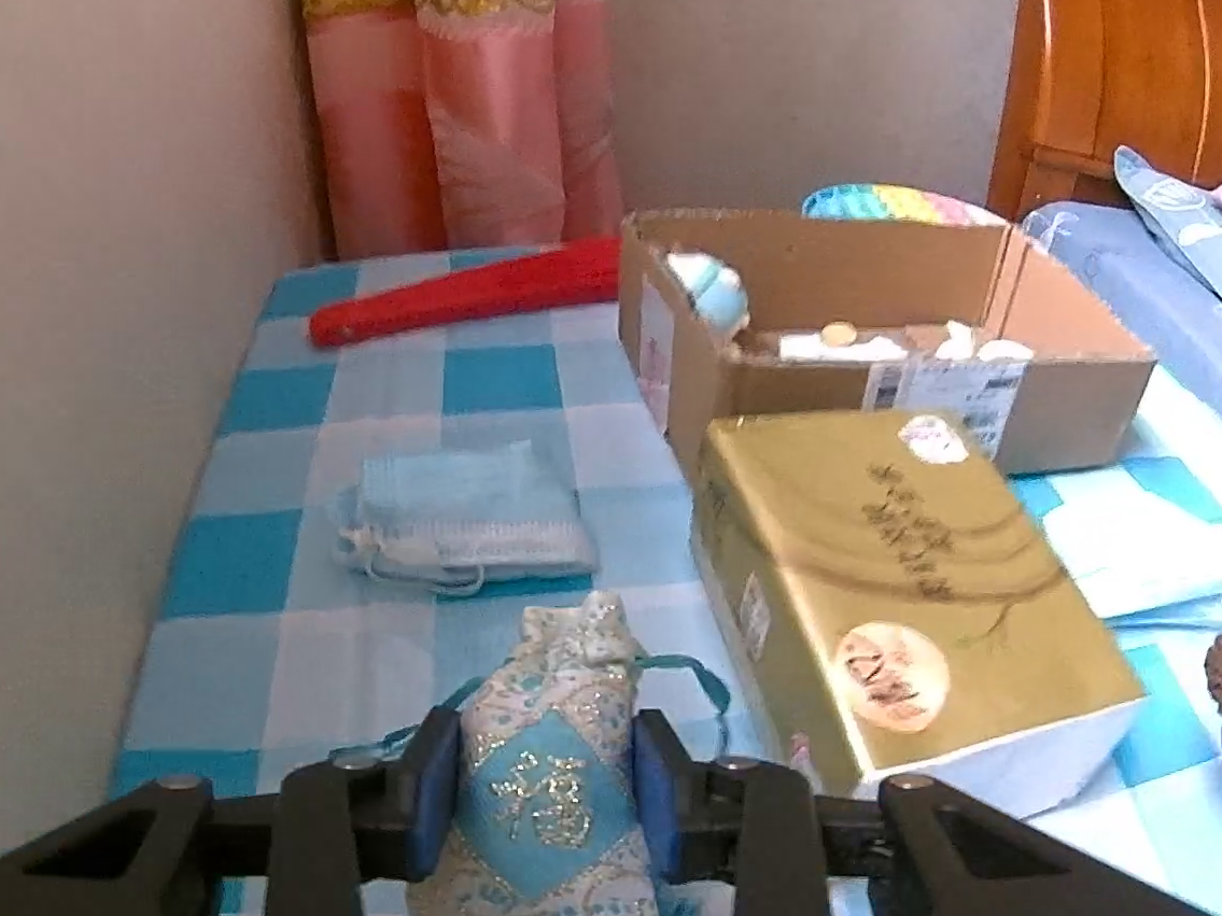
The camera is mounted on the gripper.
If the robot turned its wrist camera as little as possible so that the cardboard box at (901, 618) ended up dead centre, would it turn left or right? Answer: right
Should the operator aim the camera further right or left to push the cardboard box at (901, 618) out of the frame sooner? Answer: left
